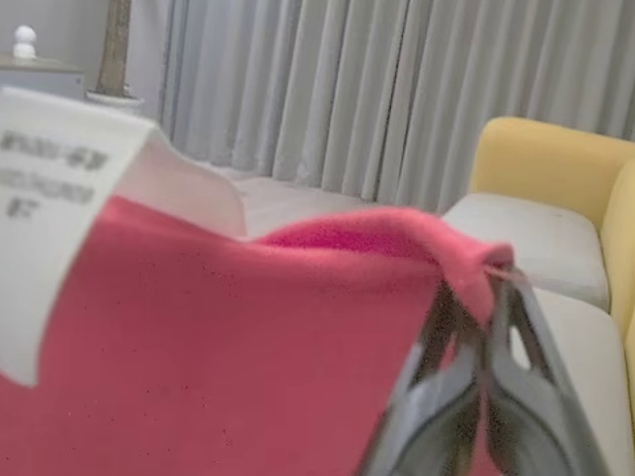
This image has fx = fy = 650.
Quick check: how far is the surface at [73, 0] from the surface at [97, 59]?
0.28 m
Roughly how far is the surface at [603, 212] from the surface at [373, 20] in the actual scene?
1.79 m
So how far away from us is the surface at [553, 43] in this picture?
3.22 m
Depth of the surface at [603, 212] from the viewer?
2.38 m
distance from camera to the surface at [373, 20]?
3.57 m
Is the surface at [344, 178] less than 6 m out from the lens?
yes
